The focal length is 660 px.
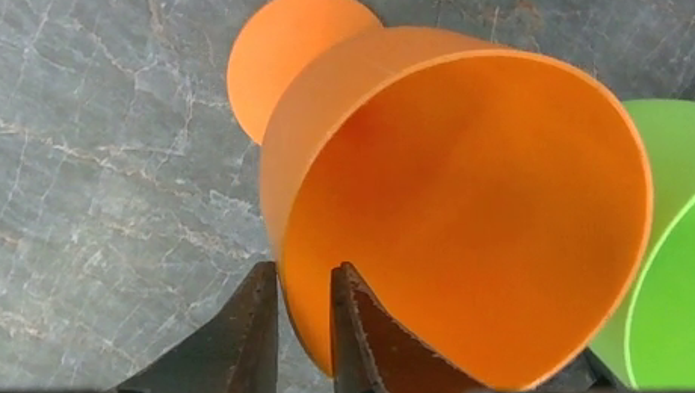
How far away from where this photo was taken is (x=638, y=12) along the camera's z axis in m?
0.314

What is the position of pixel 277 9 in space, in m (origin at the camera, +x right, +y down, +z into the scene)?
(-0.029, -0.077, 0.269)

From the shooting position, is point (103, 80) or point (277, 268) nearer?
point (277, 268)

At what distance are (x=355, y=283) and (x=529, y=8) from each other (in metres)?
0.215

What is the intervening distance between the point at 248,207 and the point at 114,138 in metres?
0.067

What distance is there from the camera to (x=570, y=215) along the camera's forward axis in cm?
16.6

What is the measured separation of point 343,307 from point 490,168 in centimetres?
9.0

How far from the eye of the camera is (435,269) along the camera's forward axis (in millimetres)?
192

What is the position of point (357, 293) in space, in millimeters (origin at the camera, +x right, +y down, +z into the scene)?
(2, 18, 119)

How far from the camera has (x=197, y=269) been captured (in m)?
0.302

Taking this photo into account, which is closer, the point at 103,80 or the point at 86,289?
the point at 103,80

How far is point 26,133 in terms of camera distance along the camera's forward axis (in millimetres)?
261

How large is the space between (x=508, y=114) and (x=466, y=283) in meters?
0.048

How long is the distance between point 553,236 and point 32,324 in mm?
235

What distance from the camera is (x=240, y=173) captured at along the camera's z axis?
29.0cm

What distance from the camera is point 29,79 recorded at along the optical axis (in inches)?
9.98

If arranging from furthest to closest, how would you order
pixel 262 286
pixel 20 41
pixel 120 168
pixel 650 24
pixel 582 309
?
pixel 650 24 → pixel 120 168 → pixel 20 41 → pixel 582 309 → pixel 262 286

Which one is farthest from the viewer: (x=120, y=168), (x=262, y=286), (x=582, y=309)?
(x=120, y=168)

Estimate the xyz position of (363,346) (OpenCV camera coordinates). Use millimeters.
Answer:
(2, 21, 94)

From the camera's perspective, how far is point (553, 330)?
0.525ft

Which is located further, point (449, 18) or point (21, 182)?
point (449, 18)

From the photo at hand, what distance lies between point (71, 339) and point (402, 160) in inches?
7.44

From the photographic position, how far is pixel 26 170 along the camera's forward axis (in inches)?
10.45
